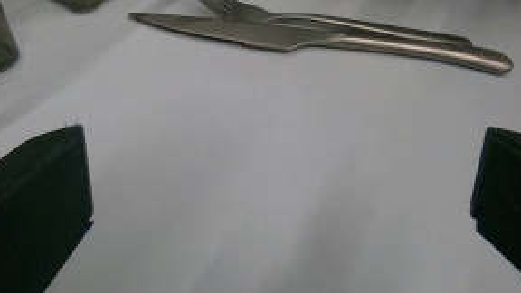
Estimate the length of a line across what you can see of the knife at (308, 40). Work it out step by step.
Physical size ≈ 22.0 cm
Edge pixels: (144, 23), (511, 61)
Size in the image = √((511 − 144)² + (61 − 23)²) = 369 px
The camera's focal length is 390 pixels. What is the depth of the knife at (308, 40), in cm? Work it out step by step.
Depth = focal length × physical size ÷ size in the image = 390 × 22.0 ÷ 369 = 23.3 cm
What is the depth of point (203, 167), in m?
0.172
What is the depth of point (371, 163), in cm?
18.4
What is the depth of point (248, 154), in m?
0.179
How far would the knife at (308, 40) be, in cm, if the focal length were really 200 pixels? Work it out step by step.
Depth = focal length × physical size ÷ size in the image = 200 × 22.0 ÷ 369 = 11.9 cm
